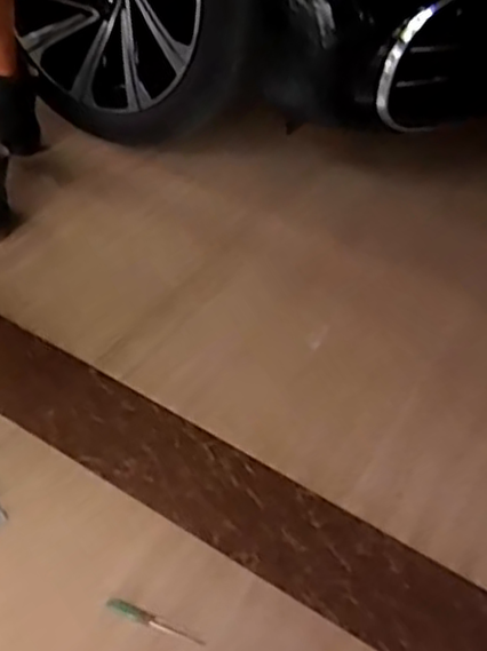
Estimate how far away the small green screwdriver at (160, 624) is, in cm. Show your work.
Edge pixels: (107, 599), (200, 646)
True size parallel to the image plane ≈ 11.8 cm
Apparent size = √((200 − 107)² + (646 − 599)²) = 104 px
Focal length ≈ 770 px
Depth = focal length × true size / apparent size = 770 × 11.8 / 104 = 87.4 cm
